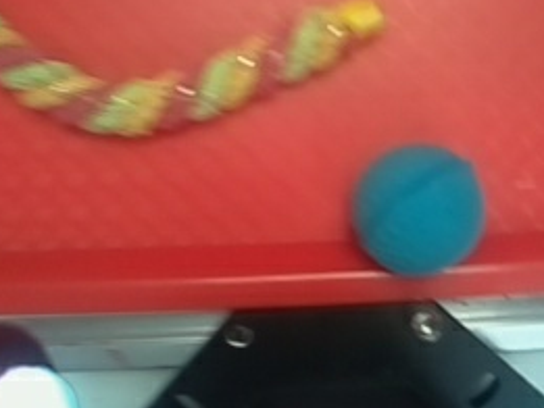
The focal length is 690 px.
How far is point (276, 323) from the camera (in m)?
0.209
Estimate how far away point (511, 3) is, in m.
0.234
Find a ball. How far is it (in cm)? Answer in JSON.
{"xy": [419, 209], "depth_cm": 19.2}
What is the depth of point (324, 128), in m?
0.230
